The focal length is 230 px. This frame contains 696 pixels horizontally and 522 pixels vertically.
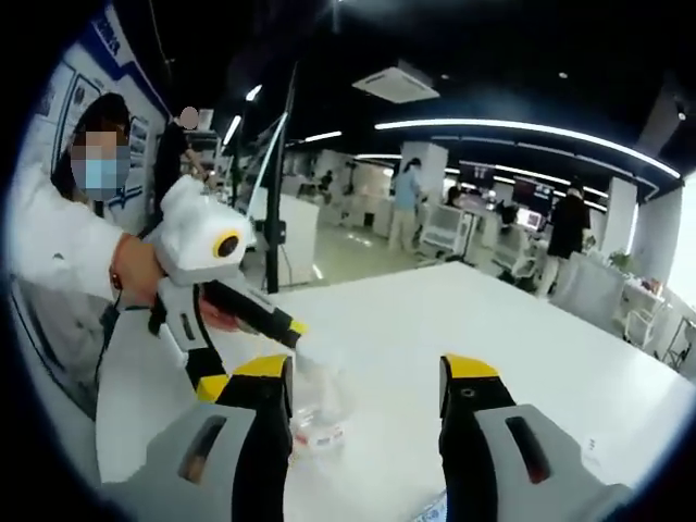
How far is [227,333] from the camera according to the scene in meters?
0.35

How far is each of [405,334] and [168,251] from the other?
1.400 ft

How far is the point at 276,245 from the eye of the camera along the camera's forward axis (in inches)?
23.28

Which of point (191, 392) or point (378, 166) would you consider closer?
point (191, 392)

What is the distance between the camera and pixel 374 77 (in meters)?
2.40

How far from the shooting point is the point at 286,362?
0.10 metres

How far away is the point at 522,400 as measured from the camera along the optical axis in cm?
25.6

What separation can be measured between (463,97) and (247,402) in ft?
13.35

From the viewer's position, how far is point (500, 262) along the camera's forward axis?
2374 millimetres

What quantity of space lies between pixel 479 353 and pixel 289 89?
2.473 ft

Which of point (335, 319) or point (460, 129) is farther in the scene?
point (460, 129)

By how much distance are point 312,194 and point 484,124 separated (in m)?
3.91

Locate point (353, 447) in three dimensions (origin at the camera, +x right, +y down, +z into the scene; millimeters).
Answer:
(-8, 228, 199)

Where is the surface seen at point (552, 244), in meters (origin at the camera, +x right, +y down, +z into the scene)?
(2.043, -0.104, 1.818)

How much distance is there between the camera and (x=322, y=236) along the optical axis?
394.9 centimetres

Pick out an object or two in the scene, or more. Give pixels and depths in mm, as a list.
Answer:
- bottle (315, 406): 132 mm

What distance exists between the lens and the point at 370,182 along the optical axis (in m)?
5.00

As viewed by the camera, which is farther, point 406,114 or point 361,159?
point 361,159
